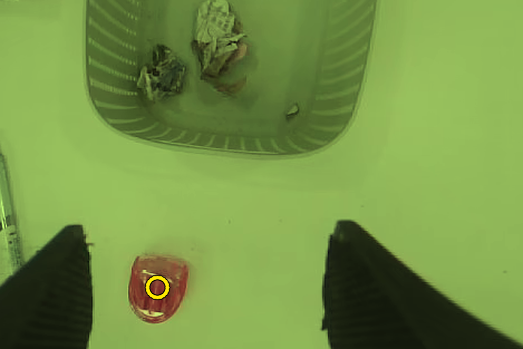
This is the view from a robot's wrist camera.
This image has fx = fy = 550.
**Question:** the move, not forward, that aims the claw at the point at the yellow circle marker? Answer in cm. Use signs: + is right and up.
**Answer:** [-2.8, -17.1]

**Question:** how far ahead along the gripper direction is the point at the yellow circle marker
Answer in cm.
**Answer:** 18.2

